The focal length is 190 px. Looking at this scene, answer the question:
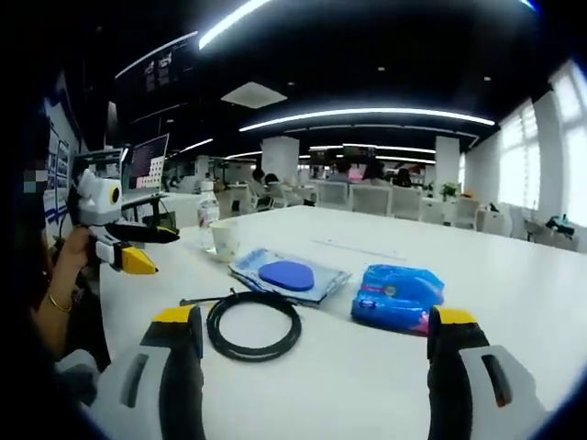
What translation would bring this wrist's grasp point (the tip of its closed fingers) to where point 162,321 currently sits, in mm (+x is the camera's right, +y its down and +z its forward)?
(-85, -6, -60)

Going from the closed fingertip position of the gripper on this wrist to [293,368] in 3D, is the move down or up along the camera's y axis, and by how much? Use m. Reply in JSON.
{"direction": "down", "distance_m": 0.101}

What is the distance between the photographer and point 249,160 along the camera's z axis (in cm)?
533.6

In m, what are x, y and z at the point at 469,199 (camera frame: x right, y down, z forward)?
(2.438, -0.366, 2.182)

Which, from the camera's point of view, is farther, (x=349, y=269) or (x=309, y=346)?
(x=349, y=269)

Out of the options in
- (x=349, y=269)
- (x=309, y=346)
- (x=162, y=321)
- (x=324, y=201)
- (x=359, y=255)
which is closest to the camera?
(x=162, y=321)

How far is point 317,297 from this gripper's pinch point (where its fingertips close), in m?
0.174

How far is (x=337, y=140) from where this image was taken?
5.268 metres

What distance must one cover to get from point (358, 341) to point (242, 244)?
42.5cm

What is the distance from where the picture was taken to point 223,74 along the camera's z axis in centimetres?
242.5

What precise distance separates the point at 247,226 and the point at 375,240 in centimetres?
47.5

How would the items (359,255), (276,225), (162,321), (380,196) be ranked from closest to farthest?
(162,321) → (359,255) → (276,225) → (380,196)

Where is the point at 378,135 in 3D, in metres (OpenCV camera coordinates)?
(2.034, -2.569, 4.971)

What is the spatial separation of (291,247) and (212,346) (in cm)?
37.2

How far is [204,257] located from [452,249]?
761 millimetres

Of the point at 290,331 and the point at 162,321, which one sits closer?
the point at 162,321

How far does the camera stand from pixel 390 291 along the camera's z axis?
0.794 ft

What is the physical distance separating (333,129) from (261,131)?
2.105 metres

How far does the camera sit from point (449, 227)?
0.858 metres

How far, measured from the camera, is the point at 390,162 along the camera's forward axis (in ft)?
16.894

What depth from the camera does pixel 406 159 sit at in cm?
495.8

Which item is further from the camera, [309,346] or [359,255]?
[359,255]

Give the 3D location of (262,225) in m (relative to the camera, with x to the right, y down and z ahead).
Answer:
(-0.178, 0.010, 0.747)

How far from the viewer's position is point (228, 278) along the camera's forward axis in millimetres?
347

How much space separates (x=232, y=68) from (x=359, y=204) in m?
3.055

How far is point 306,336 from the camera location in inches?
8.52

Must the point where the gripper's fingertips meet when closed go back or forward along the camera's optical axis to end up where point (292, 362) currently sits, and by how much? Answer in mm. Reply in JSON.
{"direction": "forward", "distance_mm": 47}
